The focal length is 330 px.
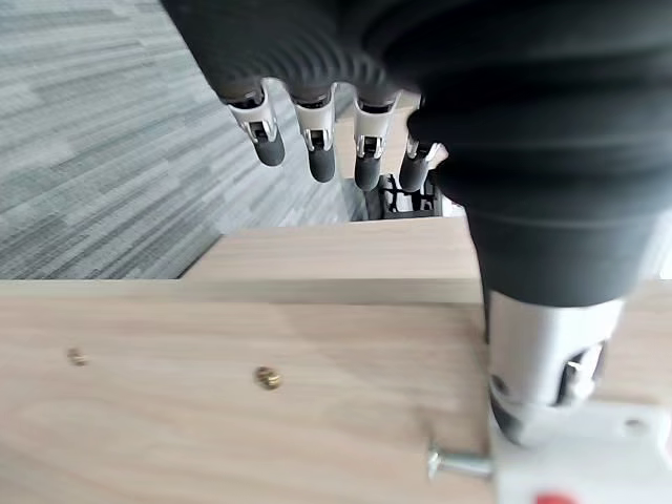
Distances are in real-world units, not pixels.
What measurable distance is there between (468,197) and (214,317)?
0.083 metres

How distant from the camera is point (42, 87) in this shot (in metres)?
0.649

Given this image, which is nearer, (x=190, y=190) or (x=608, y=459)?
(x=608, y=459)

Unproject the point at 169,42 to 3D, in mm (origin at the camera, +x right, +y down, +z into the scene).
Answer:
(-505, -660, 947)

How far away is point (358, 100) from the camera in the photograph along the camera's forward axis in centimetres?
14.5

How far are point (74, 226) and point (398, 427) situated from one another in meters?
0.853

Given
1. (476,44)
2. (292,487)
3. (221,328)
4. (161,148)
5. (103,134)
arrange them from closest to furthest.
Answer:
(476,44), (221,328), (292,487), (103,134), (161,148)

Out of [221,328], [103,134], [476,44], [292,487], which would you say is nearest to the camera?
[476,44]

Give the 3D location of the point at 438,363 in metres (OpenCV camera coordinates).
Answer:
(0.025, 0.025, 0.089)

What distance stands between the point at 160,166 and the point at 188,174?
9.8cm

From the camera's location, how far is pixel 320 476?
123 mm

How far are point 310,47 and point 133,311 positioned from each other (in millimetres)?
99

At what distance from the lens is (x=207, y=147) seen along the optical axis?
3.508 ft

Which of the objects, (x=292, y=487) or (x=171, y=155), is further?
(x=171, y=155)

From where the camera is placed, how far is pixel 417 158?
15.9 centimetres

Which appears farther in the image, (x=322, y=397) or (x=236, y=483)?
(x=236, y=483)

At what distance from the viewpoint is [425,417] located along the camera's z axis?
97mm

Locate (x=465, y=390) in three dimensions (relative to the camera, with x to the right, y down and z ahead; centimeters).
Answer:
(3.3, 3.2, 8.9)

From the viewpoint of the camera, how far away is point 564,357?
70mm

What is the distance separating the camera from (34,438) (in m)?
0.147

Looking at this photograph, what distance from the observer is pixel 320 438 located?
0.376 ft

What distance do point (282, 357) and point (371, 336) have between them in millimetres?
31
